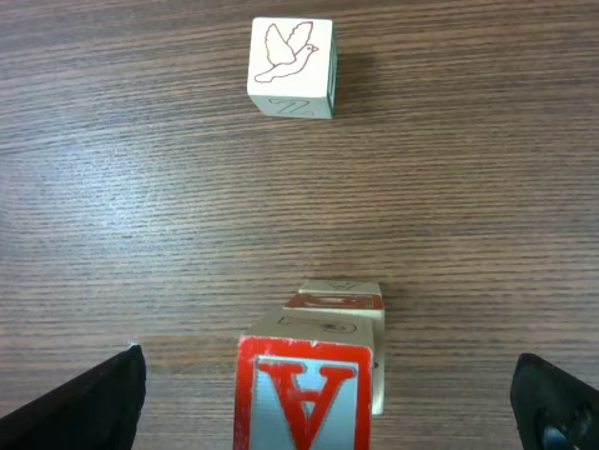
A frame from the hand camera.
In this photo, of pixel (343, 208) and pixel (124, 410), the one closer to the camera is pixel (124, 410).
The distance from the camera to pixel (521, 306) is 6.4 in.
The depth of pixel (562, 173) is 6.4 in.
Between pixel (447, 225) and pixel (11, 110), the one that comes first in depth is pixel (447, 225).
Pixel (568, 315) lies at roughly 6.3 in from the camera.
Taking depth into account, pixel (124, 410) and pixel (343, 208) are 4.5 in apart.
